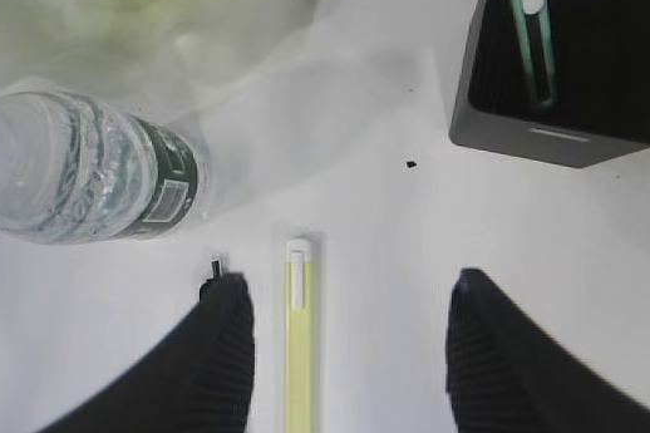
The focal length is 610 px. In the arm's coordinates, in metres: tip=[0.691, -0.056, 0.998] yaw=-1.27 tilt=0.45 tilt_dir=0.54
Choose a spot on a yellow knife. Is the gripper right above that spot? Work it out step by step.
Yellow knife: at (300, 365)
Going straight down, the gripper lands at: (383, 210)
Offset right in the image ≈ -0.044 m
Offset up in the image ≈ -0.082 m
Image right, in the arm's axes = (cos(yaw), sin(yaw)) = (cos(-1.27), sin(-1.27)) = (0.296, -0.955)
Image up, in the arm's axes = (-sin(yaw), cos(yaw)) = (0.955, 0.296)
Move = offset right × image right + offset up × image up = -0.044 × (0.296, -0.955) + (-0.082) × (0.955, 0.296) = (-0.091, 0.018) m
New position = tip + move = (0.691, -0.056) + (-0.091, 0.018) = (0.600, -0.038) m
Length of the move = √((-0.091)² + 0.018²) = 0.093 m
Lined up (within 0.02 m)? 0.093 ≥ 0.02, so no
